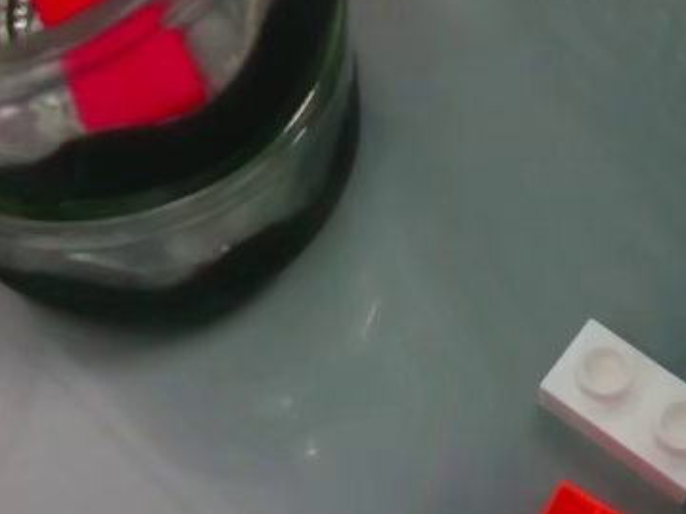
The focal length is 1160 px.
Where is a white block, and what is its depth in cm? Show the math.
Pixel: (606, 390)
Opposite edges: (609, 449), (664, 370)
Apparent size = sqrt((664 - 609)^2 + (449 - 370)^2) = 96 px
Physical size ≈ 1.7 cm
Depth = focal length * physical size / apparent size = 1160 * 1.7 / 96 = 20.5 cm
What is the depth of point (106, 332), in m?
0.21
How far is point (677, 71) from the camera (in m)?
0.23
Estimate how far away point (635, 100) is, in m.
0.23
